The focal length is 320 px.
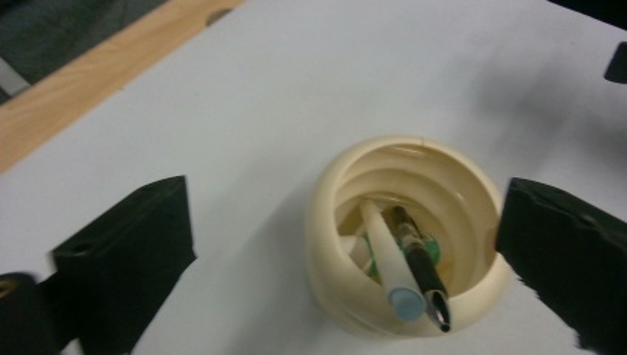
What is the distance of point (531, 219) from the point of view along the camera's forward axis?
0.078 metres

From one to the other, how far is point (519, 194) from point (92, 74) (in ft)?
1.352

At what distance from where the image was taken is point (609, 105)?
1.027ft

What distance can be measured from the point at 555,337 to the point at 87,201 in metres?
0.359

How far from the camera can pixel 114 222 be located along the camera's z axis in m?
0.067

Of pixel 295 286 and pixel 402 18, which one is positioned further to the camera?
pixel 402 18

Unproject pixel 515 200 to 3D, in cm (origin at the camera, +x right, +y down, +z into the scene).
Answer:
(5.2, 0.6, 8.3)

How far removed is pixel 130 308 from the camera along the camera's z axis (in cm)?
6.6

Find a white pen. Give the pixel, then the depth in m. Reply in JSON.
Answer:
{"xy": [388, 259], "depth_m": 0.141}

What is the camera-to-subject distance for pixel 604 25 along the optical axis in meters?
0.368

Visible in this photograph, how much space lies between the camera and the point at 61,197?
0.258 m

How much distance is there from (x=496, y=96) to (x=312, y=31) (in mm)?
203

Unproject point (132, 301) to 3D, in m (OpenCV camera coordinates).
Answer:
(-0.038, 0.025, 0.066)

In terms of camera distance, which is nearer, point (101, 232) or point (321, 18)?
point (101, 232)

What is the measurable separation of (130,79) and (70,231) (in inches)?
7.03

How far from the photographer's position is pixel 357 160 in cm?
16.7

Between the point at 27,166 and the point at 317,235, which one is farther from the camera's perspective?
the point at 27,166

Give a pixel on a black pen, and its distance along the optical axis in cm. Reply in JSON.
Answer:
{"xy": [422, 265], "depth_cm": 13.9}

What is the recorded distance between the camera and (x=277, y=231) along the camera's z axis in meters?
0.247
